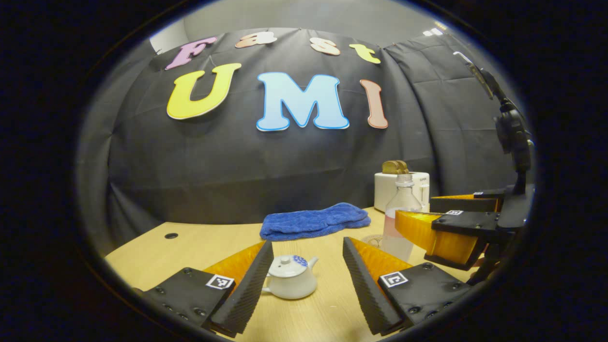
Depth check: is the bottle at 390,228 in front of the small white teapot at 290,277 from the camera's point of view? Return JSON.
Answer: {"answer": false}
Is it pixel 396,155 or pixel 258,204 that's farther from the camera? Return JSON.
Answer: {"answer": "pixel 396,155"}
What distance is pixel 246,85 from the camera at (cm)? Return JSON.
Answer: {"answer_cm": 52.6}
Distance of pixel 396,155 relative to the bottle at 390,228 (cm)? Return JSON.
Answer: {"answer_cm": 60.4}
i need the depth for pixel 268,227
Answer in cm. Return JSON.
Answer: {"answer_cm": 39.9}
